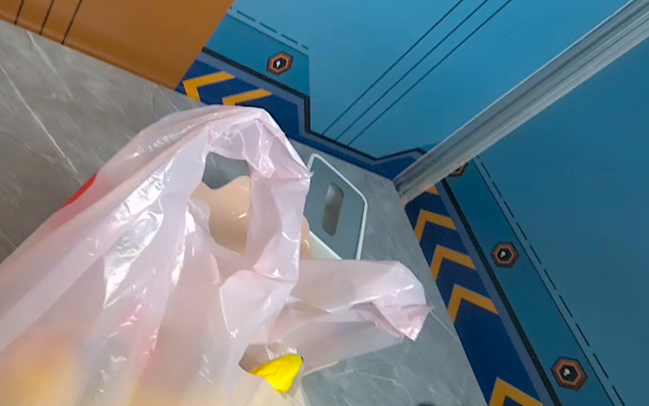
spatial distance the point at <439, 352> to the point at <310, 106> (cm): 44.6
nearer of the point at <439, 352> and the point at <500, 191>: point at <439, 352>
extra depth of the point at <477, 295> over the point at <332, 323> (cm): 57.0
